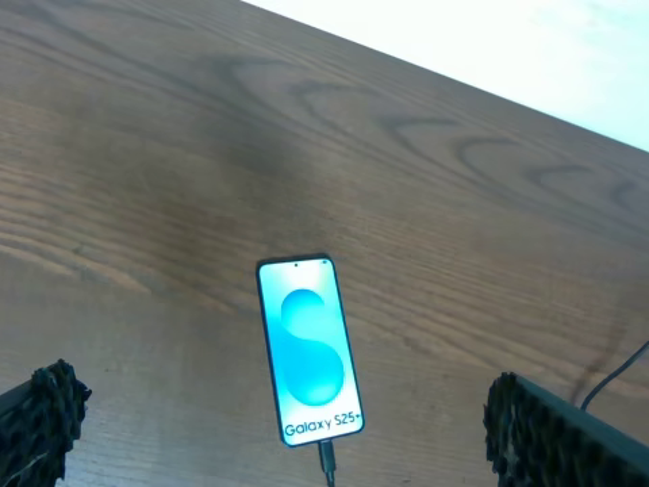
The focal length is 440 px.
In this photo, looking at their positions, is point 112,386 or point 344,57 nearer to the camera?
point 112,386

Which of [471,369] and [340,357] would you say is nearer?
[340,357]

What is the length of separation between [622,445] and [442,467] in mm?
385

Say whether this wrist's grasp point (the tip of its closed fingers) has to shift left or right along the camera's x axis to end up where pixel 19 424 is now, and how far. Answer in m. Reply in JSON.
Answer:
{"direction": "left", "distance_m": 0.046}

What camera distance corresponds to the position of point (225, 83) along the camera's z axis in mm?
451

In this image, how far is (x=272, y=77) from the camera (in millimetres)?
474

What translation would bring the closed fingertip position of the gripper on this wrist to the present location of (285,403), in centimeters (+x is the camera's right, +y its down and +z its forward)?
(-2.3, 10.1, 27.3)

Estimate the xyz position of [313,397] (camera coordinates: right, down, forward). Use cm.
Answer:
(-1.1, 13.2, 37.7)

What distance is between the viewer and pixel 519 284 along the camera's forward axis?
1.654 ft

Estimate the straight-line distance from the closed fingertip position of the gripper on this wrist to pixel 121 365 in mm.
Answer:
293

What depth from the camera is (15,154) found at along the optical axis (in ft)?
1.166

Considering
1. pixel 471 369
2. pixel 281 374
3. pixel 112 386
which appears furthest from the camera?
pixel 471 369

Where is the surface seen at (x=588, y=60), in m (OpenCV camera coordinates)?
(0.300, -0.209, 0.527)

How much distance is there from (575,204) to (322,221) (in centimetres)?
34.3

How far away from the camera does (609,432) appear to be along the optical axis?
7.2 centimetres

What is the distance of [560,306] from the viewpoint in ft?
1.690

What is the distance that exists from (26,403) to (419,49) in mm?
553

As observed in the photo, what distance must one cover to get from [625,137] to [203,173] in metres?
0.582

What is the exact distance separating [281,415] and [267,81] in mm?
337

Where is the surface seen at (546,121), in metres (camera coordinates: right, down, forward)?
(0.293, -0.162, 0.608)

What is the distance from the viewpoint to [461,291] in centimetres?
47.4

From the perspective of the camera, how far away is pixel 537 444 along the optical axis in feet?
0.276

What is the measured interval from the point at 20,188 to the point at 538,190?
56.0 cm

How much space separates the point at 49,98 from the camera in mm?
381

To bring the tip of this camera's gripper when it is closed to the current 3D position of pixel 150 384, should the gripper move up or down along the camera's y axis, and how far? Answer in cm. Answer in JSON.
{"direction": "down", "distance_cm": 8.0}

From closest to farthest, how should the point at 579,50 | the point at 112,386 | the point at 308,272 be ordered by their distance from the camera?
the point at 112,386, the point at 308,272, the point at 579,50

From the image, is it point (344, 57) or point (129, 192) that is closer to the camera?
point (129, 192)
